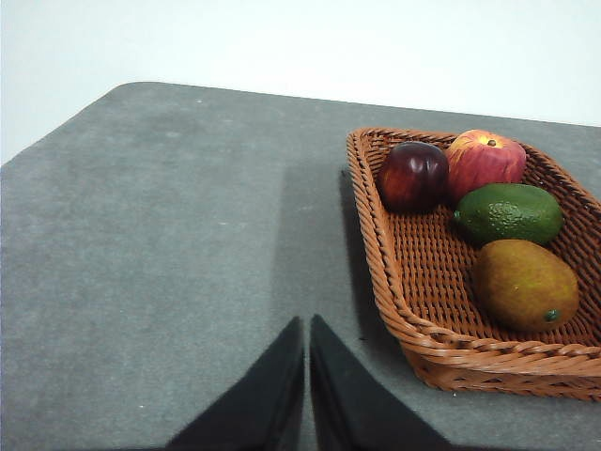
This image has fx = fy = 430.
(1) How far does pixel column 199, row 254 lie from the point of view of this shot? In m, please. Number only.
Solution: 0.331
(2) Which is at less depth: the green fruit or pixel column 164, row 403?
Solution: pixel column 164, row 403
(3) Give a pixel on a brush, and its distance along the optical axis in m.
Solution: not in view
(4) Locate a wicker basket and estimate the distance from the camera (m).
Solution: column 376, row 243, 0.264 metres
(5) Camera distance of pixel column 130, row 317? In m, please. Number only.
Solution: 0.270
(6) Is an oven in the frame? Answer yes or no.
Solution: no
